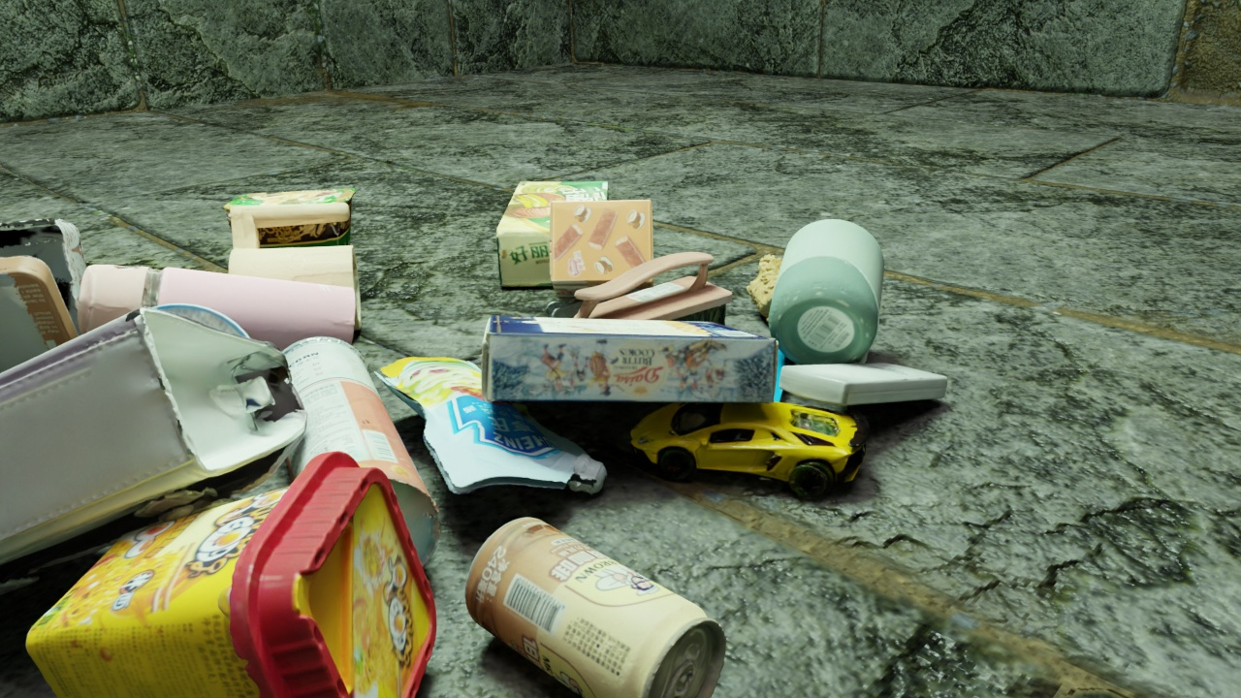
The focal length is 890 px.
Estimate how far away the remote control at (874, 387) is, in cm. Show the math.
Edges: (780, 386), (948, 382)
Physical size across the line of sight ≈ 11.9 cm
Apparent size = √((948 − 780)² + (386 − 382)²) = 168 px
Depth = focal length × physical size ÷ apparent size = 890 × 11.9 ÷ 168 = 63.0 cm
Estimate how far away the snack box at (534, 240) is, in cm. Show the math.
Edges: (510, 197), (607, 197)
Physical size across the line of sight ≈ 11.1 cm
Apparent size = 607 − 510 = 97 px
Depth = focal length × physical size ÷ apparent size = 890 × 11.1 ÷ 97 = 101.8 cm
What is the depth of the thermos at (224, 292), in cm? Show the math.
Edges: (79, 294), (356, 319)
Physical size across the line of sight ≈ 22.6 cm
Apparent size = √((356 − 79)² + (319 − 294)²) = 278 px
Depth = focal length × physical size ÷ apparent size = 890 × 22.6 ÷ 278 = 72.4 cm
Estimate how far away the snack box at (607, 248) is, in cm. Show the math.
Edges: (549, 248), (653, 248)
Physical size across the line of sight ≈ 9.9 cm
Apparent size = 653 − 549 = 104 px
Depth = focal length × physical size ÷ apparent size = 890 × 9.9 ÷ 104 = 84.7 cm
